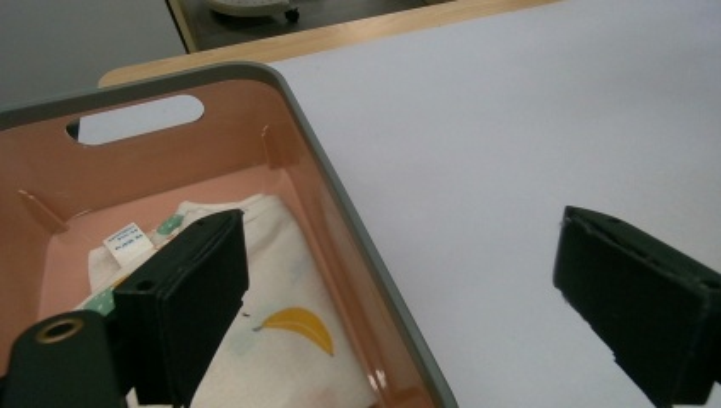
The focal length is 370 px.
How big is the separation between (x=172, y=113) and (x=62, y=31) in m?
1.122

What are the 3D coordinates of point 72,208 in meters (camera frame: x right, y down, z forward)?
(-0.207, 0.003, 0.262)

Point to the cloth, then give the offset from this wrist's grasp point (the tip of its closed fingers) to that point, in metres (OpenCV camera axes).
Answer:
[279, 339], offset (-0.056, 0.069, 0.096)

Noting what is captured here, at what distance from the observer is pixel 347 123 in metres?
0.342

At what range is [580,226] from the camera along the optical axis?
0.263 feet

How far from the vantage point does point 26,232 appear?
0.237 m

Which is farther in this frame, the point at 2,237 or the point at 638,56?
the point at 638,56

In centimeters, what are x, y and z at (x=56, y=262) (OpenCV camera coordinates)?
(-20.5, 3.9, 24.7)

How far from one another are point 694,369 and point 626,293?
0.015 meters

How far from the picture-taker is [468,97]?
365 mm

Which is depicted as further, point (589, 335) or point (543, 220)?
point (543, 220)

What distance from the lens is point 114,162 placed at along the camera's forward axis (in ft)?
0.844

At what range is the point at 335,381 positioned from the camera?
20.1cm

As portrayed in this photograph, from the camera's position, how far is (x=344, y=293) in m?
0.224

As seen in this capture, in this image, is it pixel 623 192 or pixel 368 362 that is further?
pixel 623 192

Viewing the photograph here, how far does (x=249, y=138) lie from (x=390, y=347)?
7.63 inches

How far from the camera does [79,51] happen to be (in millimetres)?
1156

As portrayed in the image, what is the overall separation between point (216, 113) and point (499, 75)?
0.287 meters
